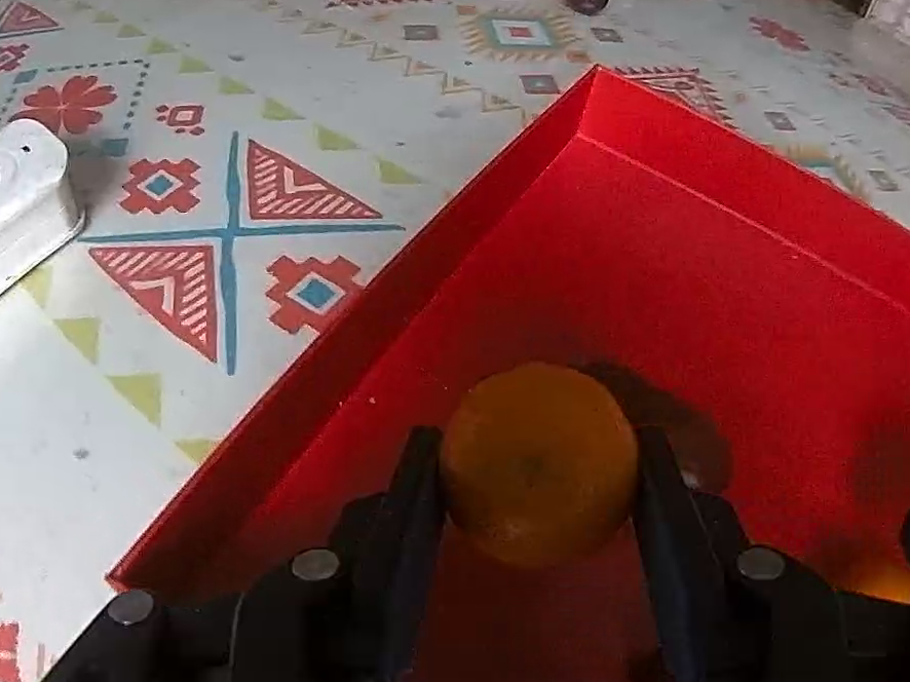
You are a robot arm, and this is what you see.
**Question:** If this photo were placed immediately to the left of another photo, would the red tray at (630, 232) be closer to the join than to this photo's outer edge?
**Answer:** yes

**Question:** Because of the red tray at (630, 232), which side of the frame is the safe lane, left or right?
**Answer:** left

